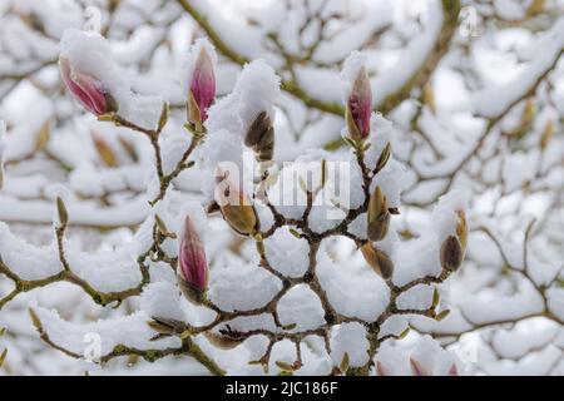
How far should the jaws open to grab the hairy bud sheath at [192, 265]?
Something like 19 mm.

Tell me how long the hairy bud sheath at [192, 265] is, end to end.
That's around 58 mm.

camera to the hairy bud sheath at [192, 265] distance pls
Roughly 757 mm.

